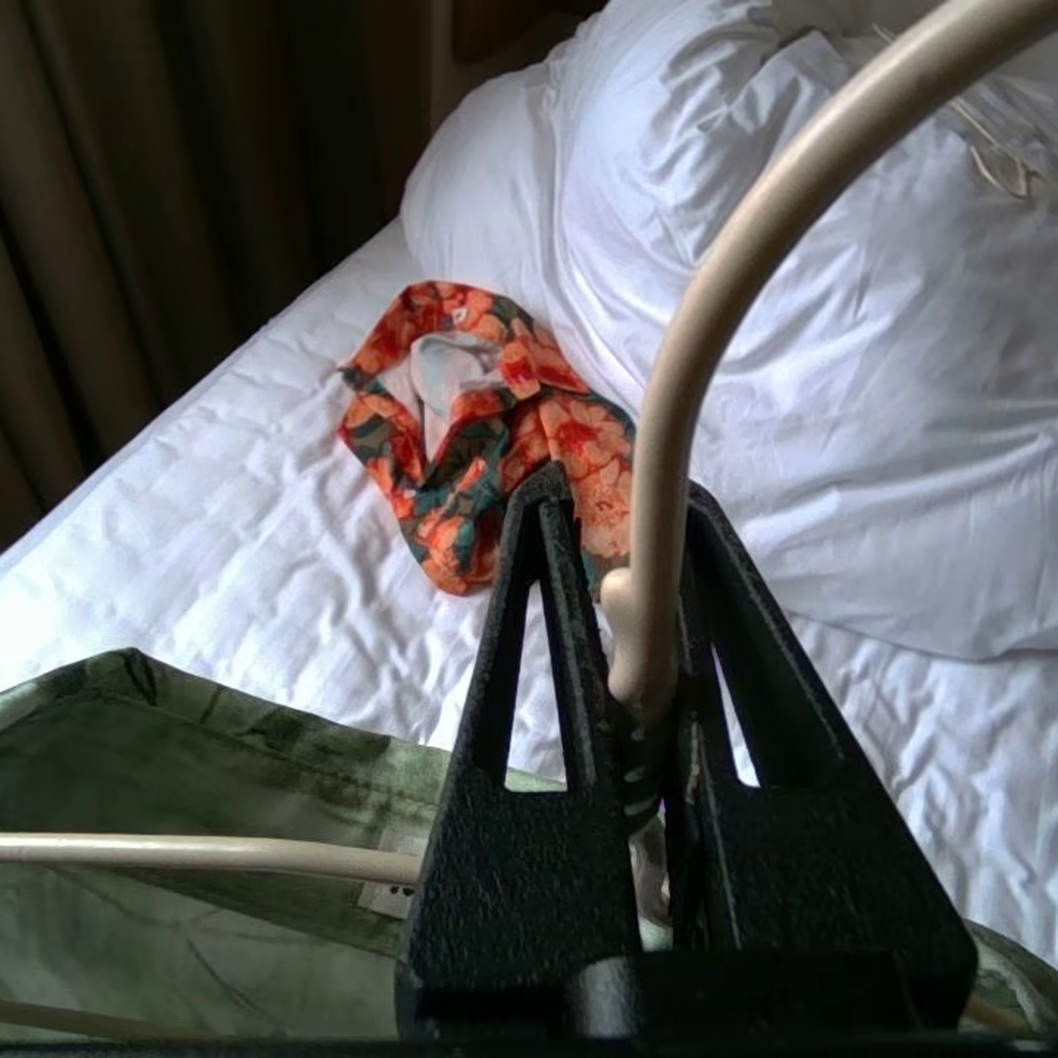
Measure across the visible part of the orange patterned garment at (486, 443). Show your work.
Actual size ≈ 22.9 cm
Opposite edges: (388, 505), (586, 381)
Size in pixels = √((586 − 388)² + (505 − 381)²) = 234 px
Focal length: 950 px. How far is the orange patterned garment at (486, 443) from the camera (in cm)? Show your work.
Depth = focal length × actual size ÷ size in pixels = 950 × 22.9 ÷ 234 = 93.0 cm
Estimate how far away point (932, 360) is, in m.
0.753
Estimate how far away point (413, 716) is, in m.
0.791
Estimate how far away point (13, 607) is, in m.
0.831
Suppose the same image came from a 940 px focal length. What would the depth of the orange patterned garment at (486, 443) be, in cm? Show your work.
Depth = focal length × actual size ÷ size in pixels = 940 × 22.9 ÷ 234 = 92.0 cm
